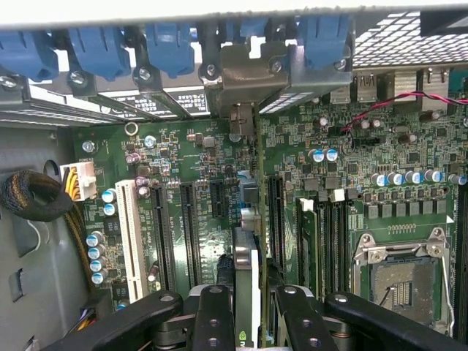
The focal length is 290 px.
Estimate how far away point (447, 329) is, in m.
0.227
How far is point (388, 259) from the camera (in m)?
0.216
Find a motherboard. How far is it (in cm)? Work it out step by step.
Location: (361, 215)
Edges: (98, 191), (458, 219)
Apparent size = sqrt((458 - 98)^2 + (219 - 191)^2) = 361 px
Actual size ≈ 26.7 cm
Distance from the camera = focal length * actual size / apparent size = 290 * 26.7 / 361 = 21.4 cm
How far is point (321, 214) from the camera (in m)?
0.208
